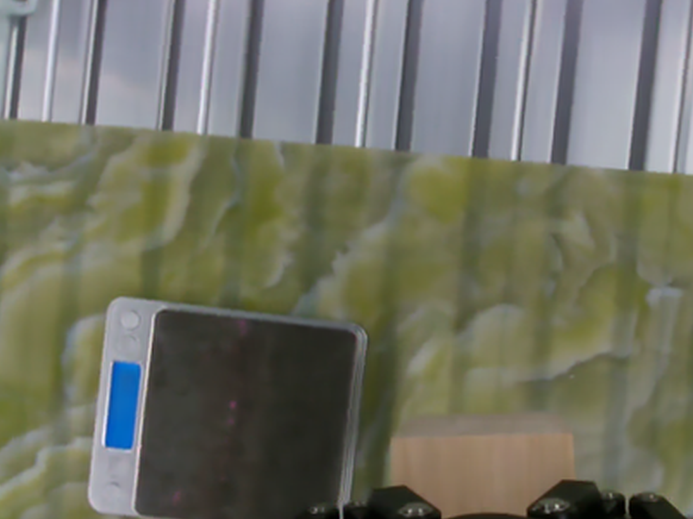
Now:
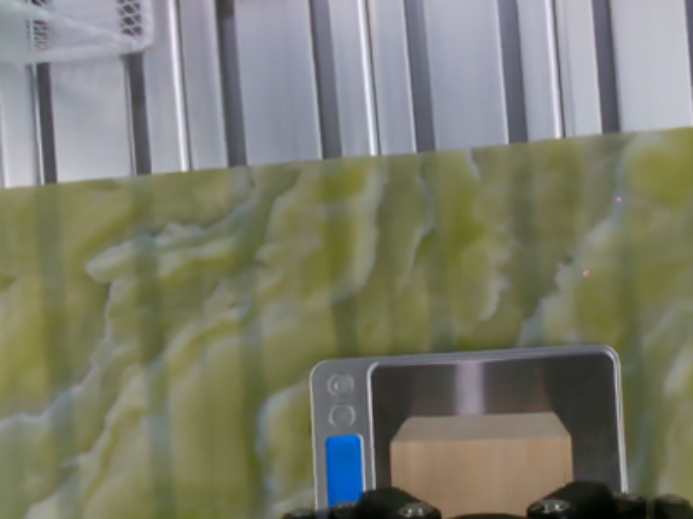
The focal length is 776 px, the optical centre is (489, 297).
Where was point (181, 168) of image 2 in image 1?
[42, 116]
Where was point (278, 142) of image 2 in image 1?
[124, 107]
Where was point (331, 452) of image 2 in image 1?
[116, 375]
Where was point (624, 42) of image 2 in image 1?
[425, 76]
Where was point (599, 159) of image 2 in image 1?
[386, 170]
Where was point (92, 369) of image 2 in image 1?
out of view
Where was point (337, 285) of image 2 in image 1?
[148, 236]
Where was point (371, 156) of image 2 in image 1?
[197, 133]
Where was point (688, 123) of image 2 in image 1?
[466, 153]
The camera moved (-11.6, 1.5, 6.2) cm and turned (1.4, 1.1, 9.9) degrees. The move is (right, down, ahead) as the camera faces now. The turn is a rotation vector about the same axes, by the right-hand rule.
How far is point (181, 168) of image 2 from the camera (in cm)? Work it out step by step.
In image 1: (42, 116)
Lens distortion: small
Without the rotation = (42, 116) rotated by (-1.4, -1.1, -9.9) degrees = (1, 215)
Shift in x = 1 - 181 = -180 px
Pixels from centre = 1 - 489 = -488 px
Depth = (focal length * move right - pixels from centre * move ahead) / shift = (776 * (-11.6) - (-488) * 6.2) / (-180) = (-9001.6 - (-3025.6)) / (-180) = -5976 / (-180) = 33.2 cm
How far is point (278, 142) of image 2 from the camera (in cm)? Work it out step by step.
In image 1: (124, 107)
Lens distortion: small
Without the rotation = (124, 107) rotated by (-1.4, -1.1, -9.9) degrees = (82, 192)
Shift in x = 82 - 278 = -196 px
Pixels from centre = 82 - 489 = -407 px
Depth = (focal length * move right - pixels from centre * move ahead) / shift = (776 * (-11.6) - (-407) * 6.2) / (-196) = (-9001.6 - (-2523.4)) / (-196) = -6478.2 / (-196) = 33.1 cm
